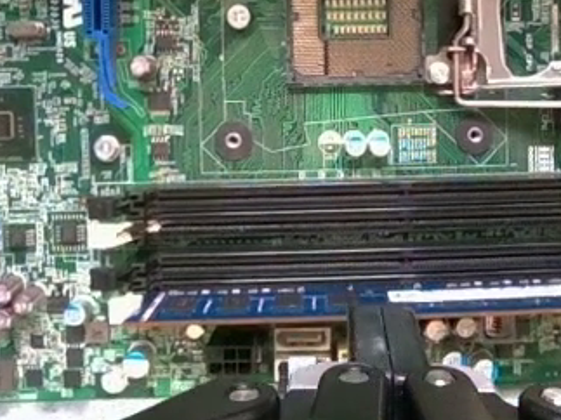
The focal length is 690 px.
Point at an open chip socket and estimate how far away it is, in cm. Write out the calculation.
Location: (349, 13)
Edges: (290, 19), (418, 15)
Span in the image = √((418 − 290)² + (19 − 15)²) = 128 px
Physical span ≈ 3.9 cm
Distance from the camera = focal length × physical span ÷ span in the image = 690 × 3.9 ÷ 128 = 21.0 cm
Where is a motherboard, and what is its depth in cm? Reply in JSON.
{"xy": [228, 65], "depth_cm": 21.1}
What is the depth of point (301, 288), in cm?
20.5
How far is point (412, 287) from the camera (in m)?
0.203
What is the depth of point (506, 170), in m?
0.214
